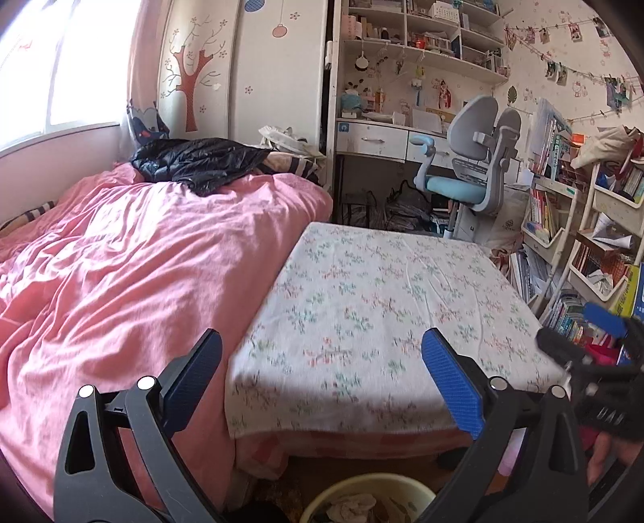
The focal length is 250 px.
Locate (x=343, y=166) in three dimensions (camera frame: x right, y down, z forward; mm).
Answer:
(182, -756, 1862)

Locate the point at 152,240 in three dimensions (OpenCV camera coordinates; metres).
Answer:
(-0.316, -0.040, 0.390)

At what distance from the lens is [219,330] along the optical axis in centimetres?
28.4

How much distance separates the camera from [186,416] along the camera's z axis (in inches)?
2.68

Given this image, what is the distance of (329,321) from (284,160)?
2.598 ft

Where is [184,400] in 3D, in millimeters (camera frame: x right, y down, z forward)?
(-49, 50, 70)

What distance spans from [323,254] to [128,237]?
49.1 centimetres

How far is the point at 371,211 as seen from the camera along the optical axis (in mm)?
1715

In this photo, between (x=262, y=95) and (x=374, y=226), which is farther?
(x=374, y=226)

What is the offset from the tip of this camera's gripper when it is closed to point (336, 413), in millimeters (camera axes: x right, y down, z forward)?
(19, 140, 116)

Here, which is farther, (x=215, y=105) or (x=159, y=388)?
(x=215, y=105)

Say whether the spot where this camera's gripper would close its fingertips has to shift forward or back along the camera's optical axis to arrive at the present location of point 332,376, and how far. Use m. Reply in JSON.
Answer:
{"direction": "forward", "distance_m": 0.125}

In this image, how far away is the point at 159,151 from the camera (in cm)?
103.0

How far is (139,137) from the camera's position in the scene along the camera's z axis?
0.97 metres

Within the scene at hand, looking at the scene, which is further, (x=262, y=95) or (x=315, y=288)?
(x=262, y=95)

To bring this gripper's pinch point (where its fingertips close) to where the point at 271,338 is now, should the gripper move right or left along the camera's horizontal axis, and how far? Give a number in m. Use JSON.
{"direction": "left", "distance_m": 0.062}

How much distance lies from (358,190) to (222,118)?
1.17 meters

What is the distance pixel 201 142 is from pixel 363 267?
3.485 ft

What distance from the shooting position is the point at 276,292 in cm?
39.1

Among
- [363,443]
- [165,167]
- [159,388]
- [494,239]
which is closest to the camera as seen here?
[159,388]

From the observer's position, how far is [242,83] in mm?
1180

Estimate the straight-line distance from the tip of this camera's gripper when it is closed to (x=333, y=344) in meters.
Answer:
0.19

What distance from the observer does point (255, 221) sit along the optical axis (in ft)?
1.73

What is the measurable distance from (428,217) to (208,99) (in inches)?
68.82

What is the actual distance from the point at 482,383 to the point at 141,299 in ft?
1.19

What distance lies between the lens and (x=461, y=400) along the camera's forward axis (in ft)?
0.23

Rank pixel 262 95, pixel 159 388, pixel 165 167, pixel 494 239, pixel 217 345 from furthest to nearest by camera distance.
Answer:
1. pixel 262 95
2. pixel 494 239
3. pixel 165 167
4. pixel 217 345
5. pixel 159 388
